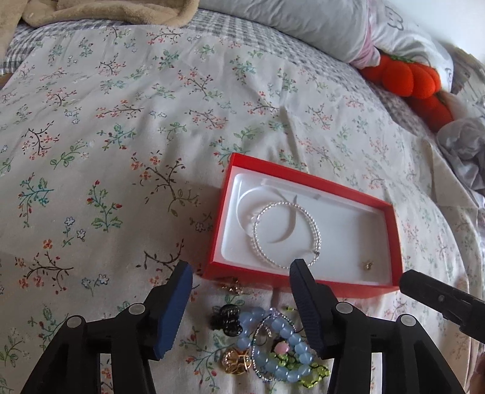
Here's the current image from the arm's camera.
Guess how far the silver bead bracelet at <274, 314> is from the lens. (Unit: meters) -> Approx. 0.178 m.
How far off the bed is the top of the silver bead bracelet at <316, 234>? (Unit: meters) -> Approx. 0.038 m.
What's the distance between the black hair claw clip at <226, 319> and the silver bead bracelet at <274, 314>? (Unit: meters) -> Approx. 0.049 m.
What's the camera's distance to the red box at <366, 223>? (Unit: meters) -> Approx. 0.202 m.
